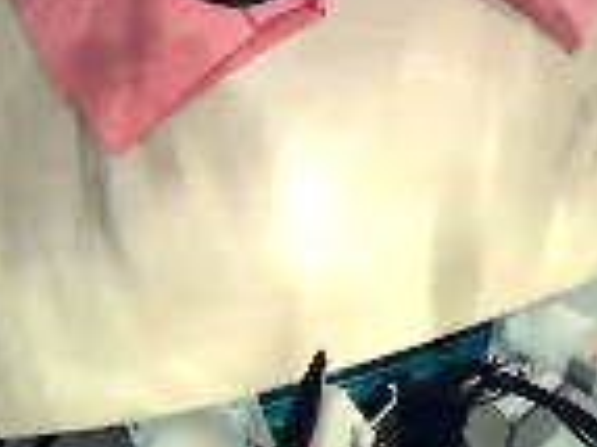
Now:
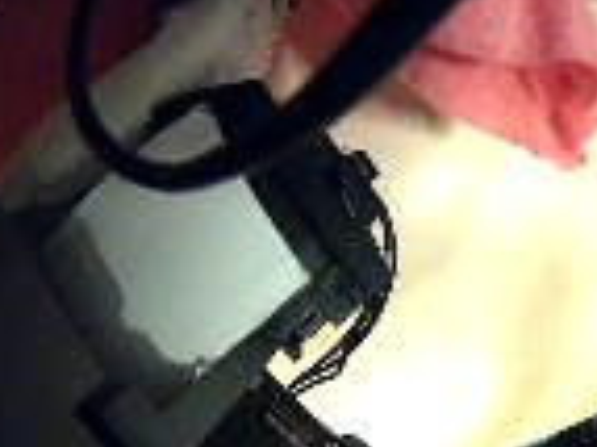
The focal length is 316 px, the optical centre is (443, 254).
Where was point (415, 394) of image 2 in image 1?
[192, 287]
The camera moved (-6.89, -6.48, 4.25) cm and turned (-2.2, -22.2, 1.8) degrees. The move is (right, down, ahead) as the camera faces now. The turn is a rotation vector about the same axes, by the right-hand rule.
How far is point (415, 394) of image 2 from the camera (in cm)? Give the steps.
Same point in image 1: (192, 287)
Lens distortion: too large to triangulate
Depth by eye ≈ 17.6 cm
